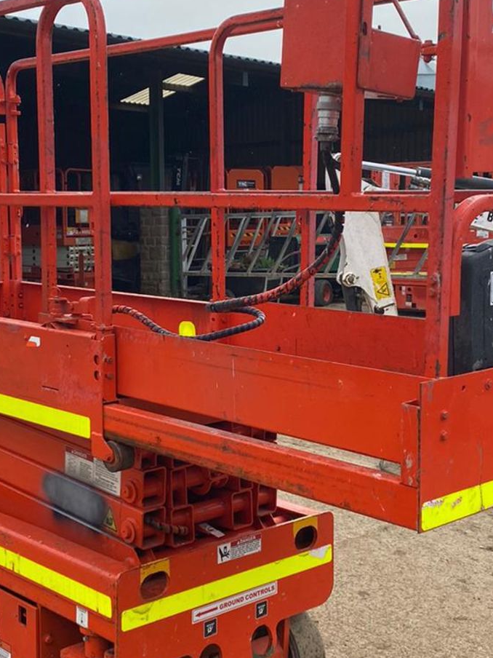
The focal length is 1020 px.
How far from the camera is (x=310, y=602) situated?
3.42m

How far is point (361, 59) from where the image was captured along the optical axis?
2.24m

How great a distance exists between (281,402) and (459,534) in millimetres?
3316

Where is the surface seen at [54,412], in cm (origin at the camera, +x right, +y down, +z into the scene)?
(-56, 24, 294)

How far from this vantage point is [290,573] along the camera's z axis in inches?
131

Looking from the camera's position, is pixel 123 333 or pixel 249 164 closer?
pixel 123 333

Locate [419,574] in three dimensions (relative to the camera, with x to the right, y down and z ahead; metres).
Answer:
(0.81, 1.14, 4.77)

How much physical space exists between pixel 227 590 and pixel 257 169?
15215mm

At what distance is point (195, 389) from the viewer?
2545 mm

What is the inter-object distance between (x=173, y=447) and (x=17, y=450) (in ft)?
3.31

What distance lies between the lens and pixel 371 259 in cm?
565

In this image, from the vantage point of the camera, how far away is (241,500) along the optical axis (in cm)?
329

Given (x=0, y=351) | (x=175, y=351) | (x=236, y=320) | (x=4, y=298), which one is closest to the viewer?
(x=175, y=351)

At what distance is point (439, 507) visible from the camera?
2103 millimetres

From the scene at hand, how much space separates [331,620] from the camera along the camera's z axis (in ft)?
13.8

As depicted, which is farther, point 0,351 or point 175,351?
point 0,351

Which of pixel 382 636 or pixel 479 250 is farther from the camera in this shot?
pixel 382 636

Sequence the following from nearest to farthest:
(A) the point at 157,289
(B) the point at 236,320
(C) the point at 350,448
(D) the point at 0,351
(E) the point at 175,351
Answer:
(C) the point at 350,448, (E) the point at 175,351, (D) the point at 0,351, (B) the point at 236,320, (A) the point at 157,289

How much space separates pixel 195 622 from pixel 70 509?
523 millimetres

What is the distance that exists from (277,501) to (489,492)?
1360 mm

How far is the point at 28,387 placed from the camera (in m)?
3.02

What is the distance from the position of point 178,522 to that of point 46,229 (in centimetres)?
105

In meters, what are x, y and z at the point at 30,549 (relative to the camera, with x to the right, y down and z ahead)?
(-0.66, 0.67, 3.08)
